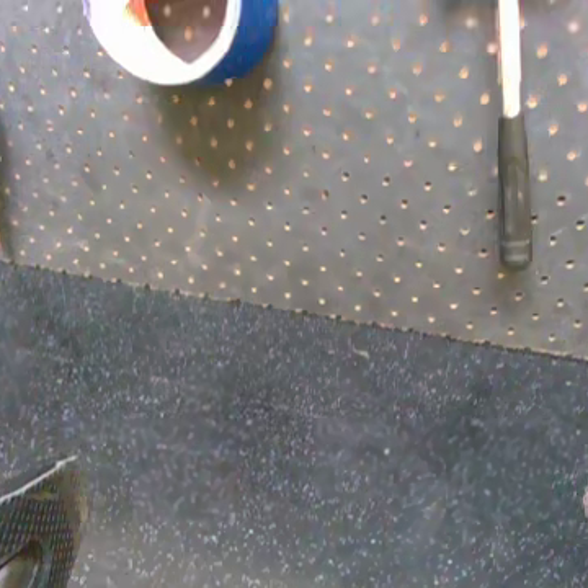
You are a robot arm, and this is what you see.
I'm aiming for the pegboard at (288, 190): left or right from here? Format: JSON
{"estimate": "left"}
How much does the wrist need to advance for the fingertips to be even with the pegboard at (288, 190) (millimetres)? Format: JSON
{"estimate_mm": 273}
